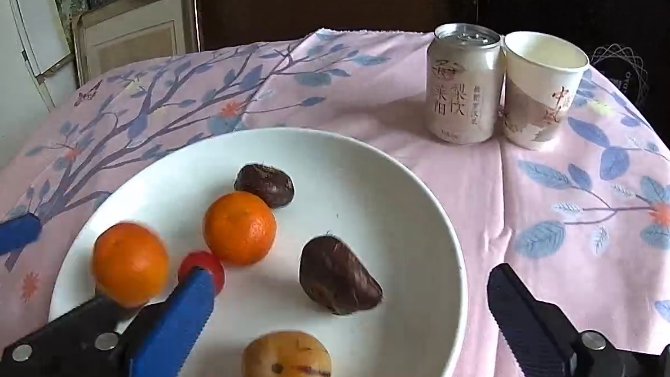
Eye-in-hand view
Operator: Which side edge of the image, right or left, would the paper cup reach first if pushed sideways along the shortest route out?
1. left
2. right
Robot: 2
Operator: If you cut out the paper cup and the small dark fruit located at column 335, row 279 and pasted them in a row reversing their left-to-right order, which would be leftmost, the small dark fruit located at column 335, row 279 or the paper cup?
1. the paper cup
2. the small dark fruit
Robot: 1
